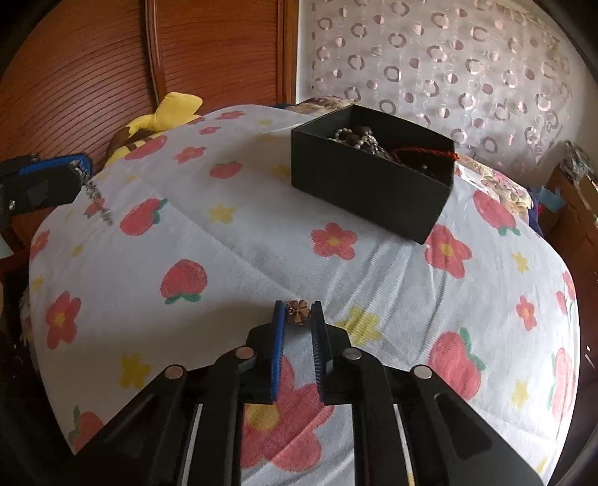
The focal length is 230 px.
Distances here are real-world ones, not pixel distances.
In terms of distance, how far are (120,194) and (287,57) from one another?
4.072ft

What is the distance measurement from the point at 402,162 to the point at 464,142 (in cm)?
185.1

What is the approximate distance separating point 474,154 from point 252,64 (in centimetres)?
176.6

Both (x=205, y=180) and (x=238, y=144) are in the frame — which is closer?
(x=205, y=180)

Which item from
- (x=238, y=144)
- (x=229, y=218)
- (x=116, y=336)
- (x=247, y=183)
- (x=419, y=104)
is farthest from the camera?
(x=419, y=104)

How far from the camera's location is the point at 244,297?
13.6 centimetres

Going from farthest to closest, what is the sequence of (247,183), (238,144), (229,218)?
(238,144)
(247,183)
(229,218)

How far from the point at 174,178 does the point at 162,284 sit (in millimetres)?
138

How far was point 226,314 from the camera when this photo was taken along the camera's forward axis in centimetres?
12.8

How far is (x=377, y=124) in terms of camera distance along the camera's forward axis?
0.734ft

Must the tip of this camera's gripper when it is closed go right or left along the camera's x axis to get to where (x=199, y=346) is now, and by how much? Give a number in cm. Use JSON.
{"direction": "left", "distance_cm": 5.7}

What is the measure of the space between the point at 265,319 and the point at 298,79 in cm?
239.3

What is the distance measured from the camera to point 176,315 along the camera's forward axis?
12.5cm

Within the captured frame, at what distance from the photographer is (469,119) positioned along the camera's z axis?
119.5 cm

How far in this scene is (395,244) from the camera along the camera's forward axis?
0.165 m

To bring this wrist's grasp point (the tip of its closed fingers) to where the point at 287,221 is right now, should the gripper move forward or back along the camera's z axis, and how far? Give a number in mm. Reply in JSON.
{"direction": "forward", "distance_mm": 48}

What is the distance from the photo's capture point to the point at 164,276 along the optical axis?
142 mm

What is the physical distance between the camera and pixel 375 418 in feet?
0.156

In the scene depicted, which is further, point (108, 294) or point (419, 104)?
point (419, 104)

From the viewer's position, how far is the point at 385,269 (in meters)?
0.151

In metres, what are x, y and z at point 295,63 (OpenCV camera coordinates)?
(-0.024, -1.768, 1.619)

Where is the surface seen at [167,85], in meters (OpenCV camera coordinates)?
(-0.468, -0.600, 0.561)

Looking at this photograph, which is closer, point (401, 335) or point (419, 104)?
point (401, 335)

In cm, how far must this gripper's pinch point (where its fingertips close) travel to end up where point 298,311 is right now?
0.7

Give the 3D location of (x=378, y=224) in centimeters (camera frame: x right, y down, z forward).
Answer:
(6.4, -2.3, 17.6)

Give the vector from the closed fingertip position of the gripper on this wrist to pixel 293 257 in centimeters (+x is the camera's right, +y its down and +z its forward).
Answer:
(-0.4, -3.3, 2.6)

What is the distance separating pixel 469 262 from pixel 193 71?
1.003 metres
